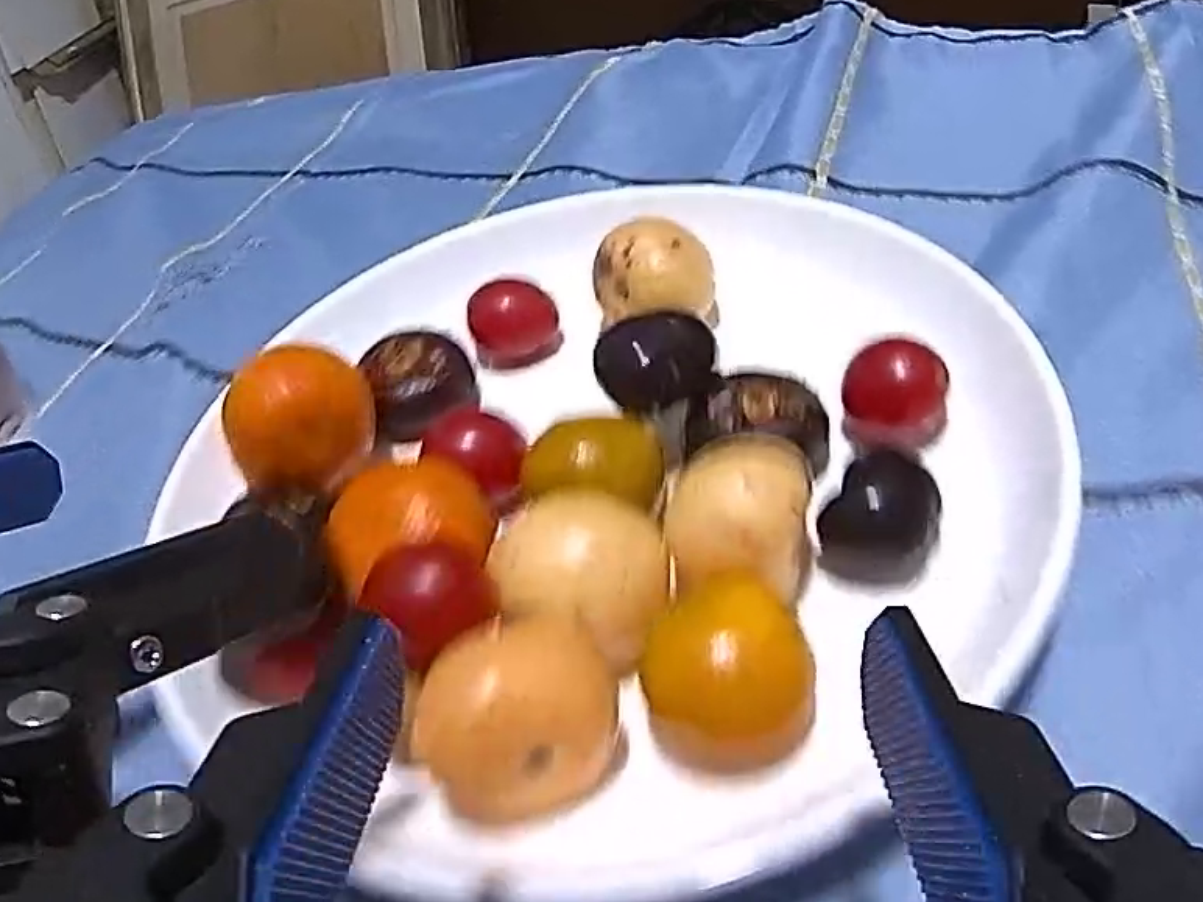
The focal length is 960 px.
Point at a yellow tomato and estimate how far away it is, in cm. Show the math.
Position in the image: (726, 672)
Opposite edges: (643, 698), (811, 651)
Apparent span = sqrt((811 - 643)**2 + (698 - 651)**2) = 174 px
Real span ~ 3.6 cm
Depth = focal length * real span / apparent span = 960 * 3.6 / 174 = 19.9 cm
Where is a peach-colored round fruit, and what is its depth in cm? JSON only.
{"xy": [519, 722], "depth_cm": 18.1}
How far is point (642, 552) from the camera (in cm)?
21.3
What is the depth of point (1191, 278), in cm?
30.6
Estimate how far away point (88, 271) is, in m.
0.48
